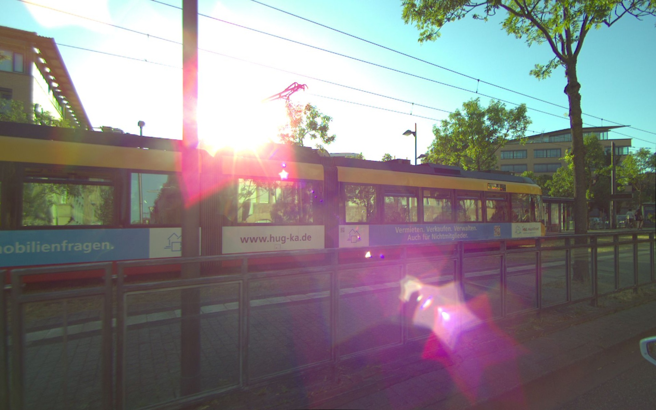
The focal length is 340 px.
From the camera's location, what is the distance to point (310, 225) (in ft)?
31.7

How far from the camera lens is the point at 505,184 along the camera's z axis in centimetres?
1476

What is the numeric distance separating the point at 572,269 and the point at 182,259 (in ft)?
26.3

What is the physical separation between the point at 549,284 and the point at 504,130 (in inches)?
738

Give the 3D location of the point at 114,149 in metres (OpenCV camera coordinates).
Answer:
(-4.67, -1.20, 7.27)

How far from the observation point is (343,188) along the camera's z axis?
10.3 meters

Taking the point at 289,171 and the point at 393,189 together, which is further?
the point at 393,189

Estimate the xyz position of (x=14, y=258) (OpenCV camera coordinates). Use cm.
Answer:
(-601, 93, 640)

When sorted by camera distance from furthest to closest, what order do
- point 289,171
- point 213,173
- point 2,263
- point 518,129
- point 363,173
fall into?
point 518,129 > point 363,173 > point 289,171 > point 213,173 > point 2,263

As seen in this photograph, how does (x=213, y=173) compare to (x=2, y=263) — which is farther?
(x=213, y=173)

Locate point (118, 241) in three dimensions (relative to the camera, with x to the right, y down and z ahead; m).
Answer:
(-4.57, 0.70, 7.25)

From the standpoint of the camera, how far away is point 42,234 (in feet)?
21.7

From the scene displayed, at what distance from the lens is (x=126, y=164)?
7.37 metres

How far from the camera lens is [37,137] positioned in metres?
6.61

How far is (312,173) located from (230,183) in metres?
2.37

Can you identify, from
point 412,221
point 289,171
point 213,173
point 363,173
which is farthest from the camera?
point 412,221

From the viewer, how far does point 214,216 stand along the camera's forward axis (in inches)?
328

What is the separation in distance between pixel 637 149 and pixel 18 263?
48.0m

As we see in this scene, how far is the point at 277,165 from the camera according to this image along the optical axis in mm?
9214

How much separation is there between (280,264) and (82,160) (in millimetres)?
5162

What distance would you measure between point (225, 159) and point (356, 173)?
4072 millimetres

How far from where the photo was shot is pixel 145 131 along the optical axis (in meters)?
8.27
